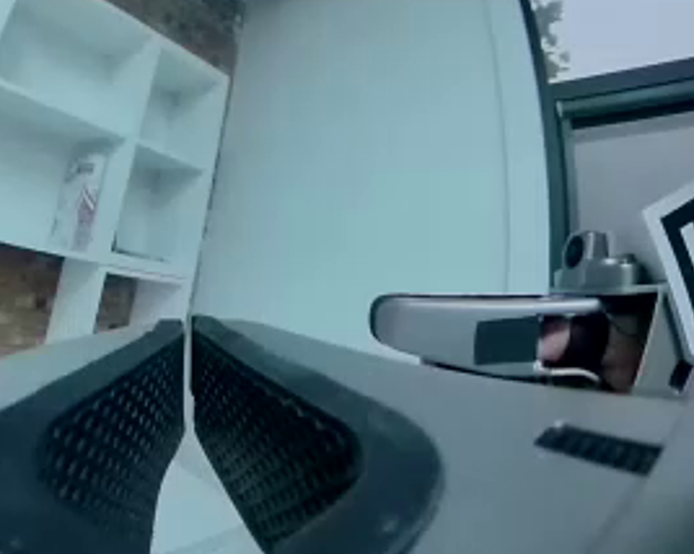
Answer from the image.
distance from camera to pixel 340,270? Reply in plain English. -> Somewhere near 88.3 cm.
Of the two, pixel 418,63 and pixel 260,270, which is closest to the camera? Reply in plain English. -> The closer one is pixel 418,63.
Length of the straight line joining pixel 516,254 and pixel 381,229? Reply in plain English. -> 26.0 cm or so.
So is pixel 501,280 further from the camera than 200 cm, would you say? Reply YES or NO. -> NO.
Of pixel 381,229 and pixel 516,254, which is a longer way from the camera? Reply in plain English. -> The more distant is pixel 381,229.
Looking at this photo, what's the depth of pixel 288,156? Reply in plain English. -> It's about 96.5 cm away.
